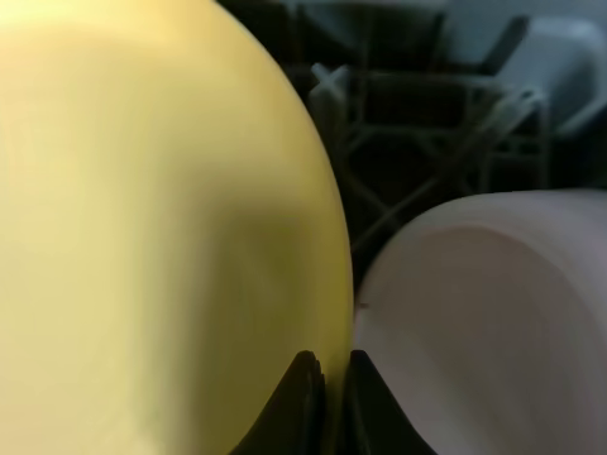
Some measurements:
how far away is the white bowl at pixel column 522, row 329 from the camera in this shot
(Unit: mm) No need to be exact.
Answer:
The white bowl at pixel column 522, row 329 sits 90 millimetres from the camera.
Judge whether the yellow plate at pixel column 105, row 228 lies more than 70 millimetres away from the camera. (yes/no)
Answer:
Yes.
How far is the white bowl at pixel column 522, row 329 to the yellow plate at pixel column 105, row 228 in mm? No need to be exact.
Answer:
The estimated distance from the yellow plate at pixel column 105, row 228 to the white bowl at pixel column 522, row 329 is 123 millimetres.
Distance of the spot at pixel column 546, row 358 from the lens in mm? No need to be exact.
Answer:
Relative to the camera, the spot at pixel column 546, row 358 sits at a depth of 86 millimetres.
